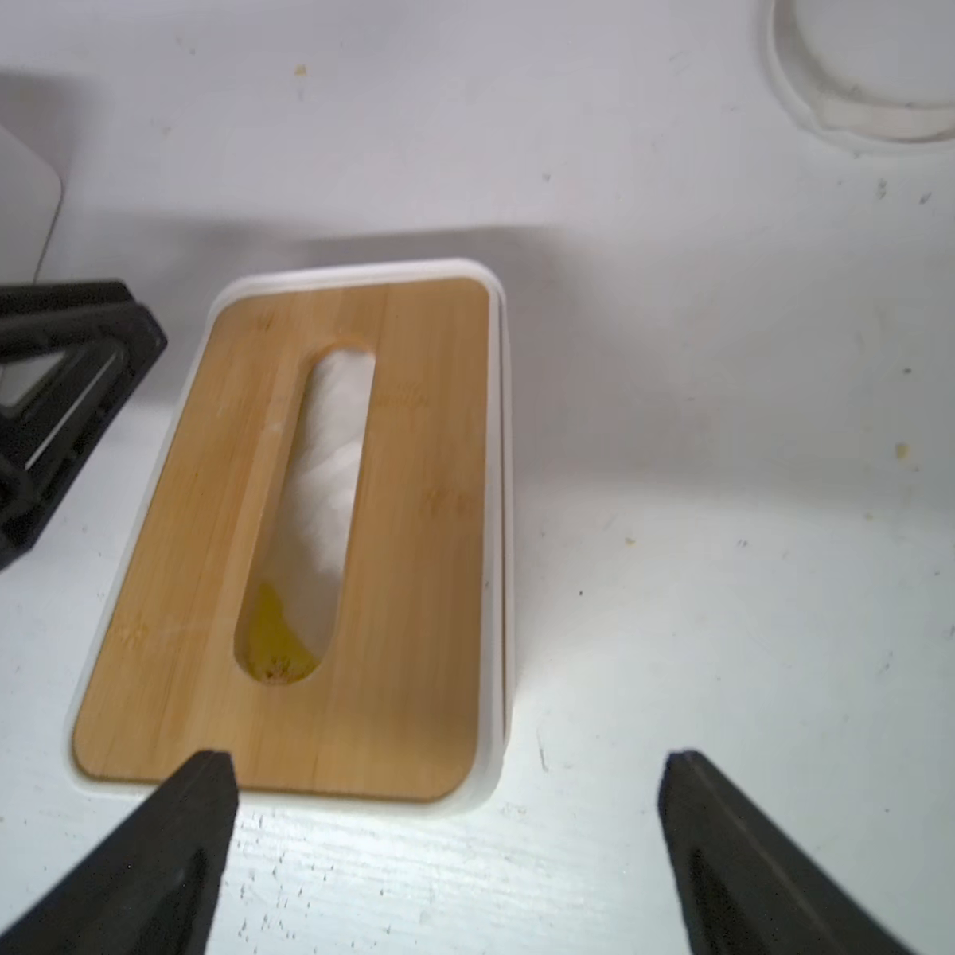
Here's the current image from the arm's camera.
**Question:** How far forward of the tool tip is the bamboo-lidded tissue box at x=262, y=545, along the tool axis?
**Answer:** 7.9 centimetres

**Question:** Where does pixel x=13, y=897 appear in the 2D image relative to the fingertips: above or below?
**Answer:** Below

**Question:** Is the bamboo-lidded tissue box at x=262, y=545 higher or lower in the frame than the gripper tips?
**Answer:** Higher

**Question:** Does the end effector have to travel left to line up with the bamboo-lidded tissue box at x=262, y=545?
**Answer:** Yes

